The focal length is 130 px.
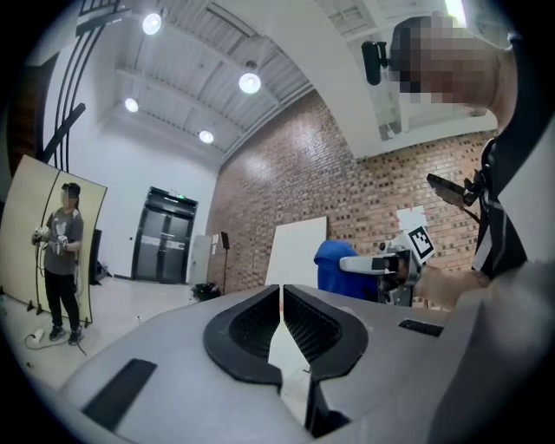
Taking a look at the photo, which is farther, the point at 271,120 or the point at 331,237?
the point at 271,120

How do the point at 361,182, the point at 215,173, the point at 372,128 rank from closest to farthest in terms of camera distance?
the point at 372,128
the point at 361,182
the point at 215,173

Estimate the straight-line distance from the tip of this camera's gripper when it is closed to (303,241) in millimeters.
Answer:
1717

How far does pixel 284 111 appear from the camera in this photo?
11.147 feet

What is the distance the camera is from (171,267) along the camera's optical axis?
12.516 ft

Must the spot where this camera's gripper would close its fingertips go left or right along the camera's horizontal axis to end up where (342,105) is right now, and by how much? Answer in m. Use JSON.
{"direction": "right", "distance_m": 0.587}

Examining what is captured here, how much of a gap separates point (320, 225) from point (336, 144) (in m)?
1.397

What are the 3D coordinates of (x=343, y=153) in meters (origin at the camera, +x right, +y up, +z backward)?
(0.966, 1.044, -1.775)

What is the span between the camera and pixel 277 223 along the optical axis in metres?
2.325

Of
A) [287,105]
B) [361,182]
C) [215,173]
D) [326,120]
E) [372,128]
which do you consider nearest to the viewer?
[372,128]

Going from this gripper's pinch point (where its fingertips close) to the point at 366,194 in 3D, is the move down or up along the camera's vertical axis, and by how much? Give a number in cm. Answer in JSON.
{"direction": "up", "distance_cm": 37.9}

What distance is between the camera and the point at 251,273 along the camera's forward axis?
2.468 meters

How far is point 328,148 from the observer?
198.5 centimetres

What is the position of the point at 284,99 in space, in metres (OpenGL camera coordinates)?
(0.127, 3.907, -3.316)

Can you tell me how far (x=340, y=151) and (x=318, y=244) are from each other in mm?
1486

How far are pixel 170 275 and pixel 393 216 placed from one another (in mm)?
6156

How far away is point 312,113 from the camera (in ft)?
8.166

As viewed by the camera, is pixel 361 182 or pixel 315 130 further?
pixel 315 130

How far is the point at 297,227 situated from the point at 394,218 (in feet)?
4.113

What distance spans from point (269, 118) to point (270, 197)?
3267 mm

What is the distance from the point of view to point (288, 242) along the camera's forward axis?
194.7 cm

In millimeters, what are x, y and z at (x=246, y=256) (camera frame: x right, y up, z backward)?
(-726, -754, -2690)

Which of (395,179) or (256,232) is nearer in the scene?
(395,179)

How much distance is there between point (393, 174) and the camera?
1.252 m

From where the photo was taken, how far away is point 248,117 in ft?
13.549

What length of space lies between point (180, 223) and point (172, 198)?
1.039 meters

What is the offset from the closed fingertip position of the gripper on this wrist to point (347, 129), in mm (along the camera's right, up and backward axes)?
(738, 1082, -1100)
